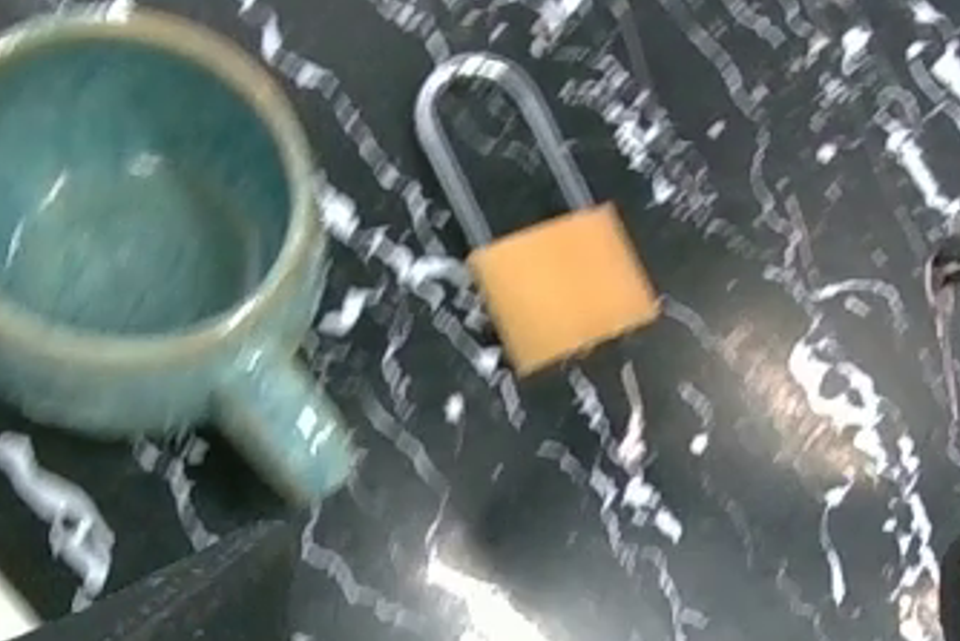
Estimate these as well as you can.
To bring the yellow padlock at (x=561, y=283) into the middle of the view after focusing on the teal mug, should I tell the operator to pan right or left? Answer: right
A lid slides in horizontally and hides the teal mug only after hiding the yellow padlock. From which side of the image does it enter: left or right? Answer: right
